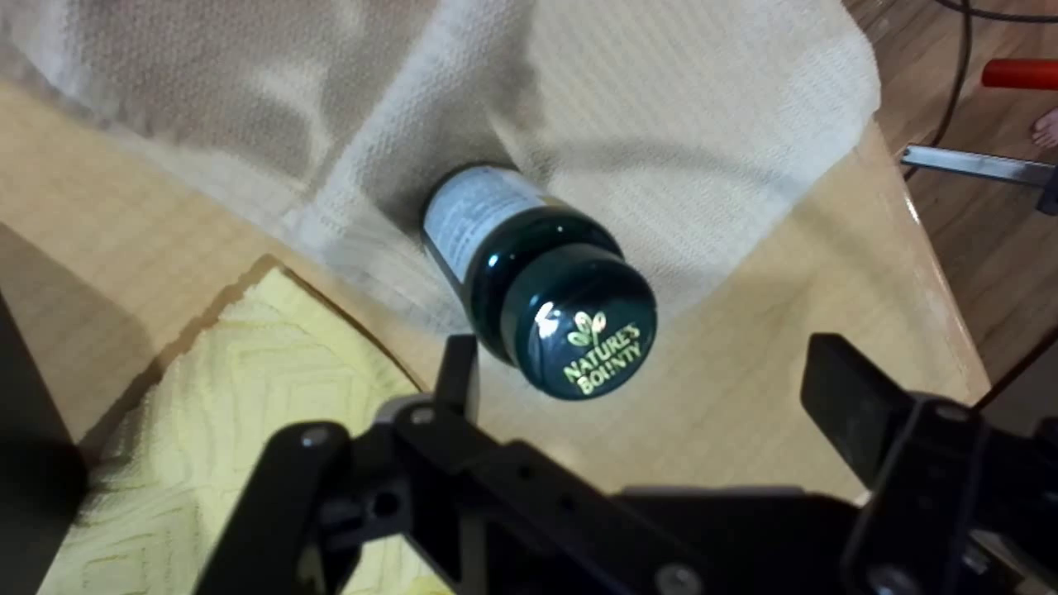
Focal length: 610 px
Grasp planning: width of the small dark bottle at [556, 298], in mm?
47 mm
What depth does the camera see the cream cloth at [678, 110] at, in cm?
24.9 cm
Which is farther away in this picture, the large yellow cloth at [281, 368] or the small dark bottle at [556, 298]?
the large yellow cloth
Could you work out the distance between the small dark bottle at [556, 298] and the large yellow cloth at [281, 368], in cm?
13.6 cm
